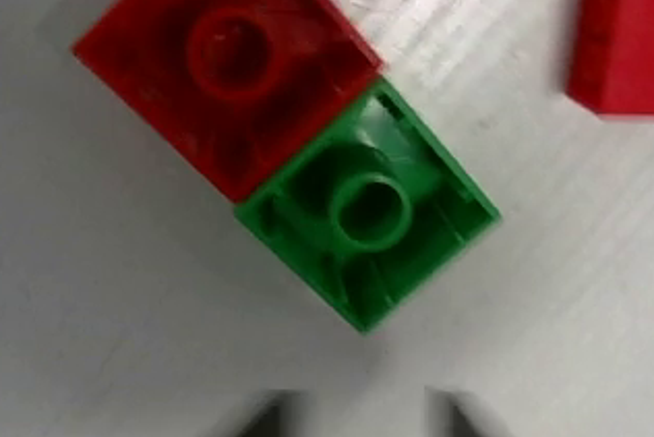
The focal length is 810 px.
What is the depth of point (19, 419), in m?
0.162
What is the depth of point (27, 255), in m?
0.146
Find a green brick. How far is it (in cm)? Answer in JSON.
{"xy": [373, 208], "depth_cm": 13.5}
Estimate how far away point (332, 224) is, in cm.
13.2
